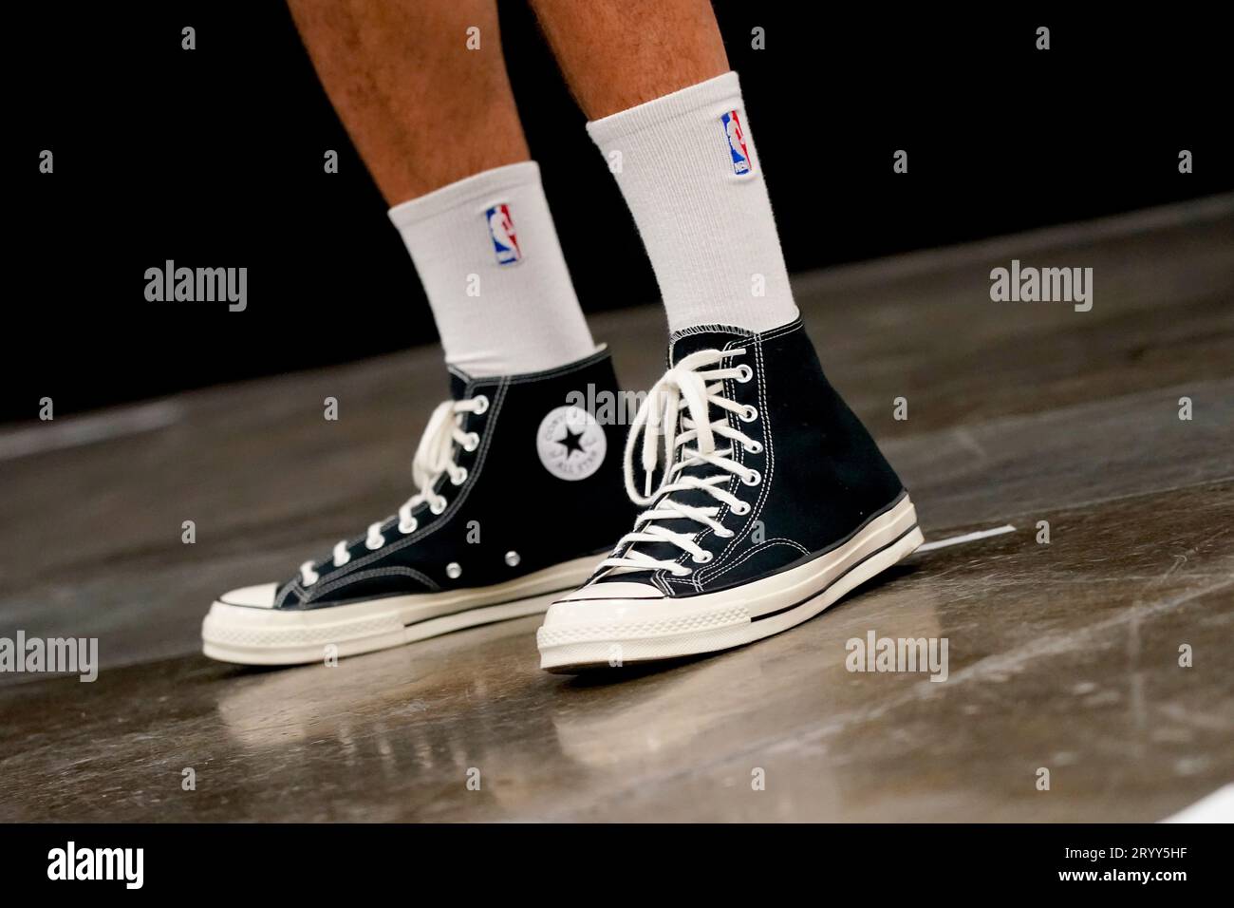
0.8 feet wide hole, the black high-top sneaker located at column 457, row 529 pass or not
yes
What's your best estimate of how long the black high-top sneaker located at column 457, row 529 is (feet)?
It measures roughly 1.1 feet.
From end to end, how long is the black canvas upper located at column 493, row 500 (feet)?
It's 0.9 feet long.
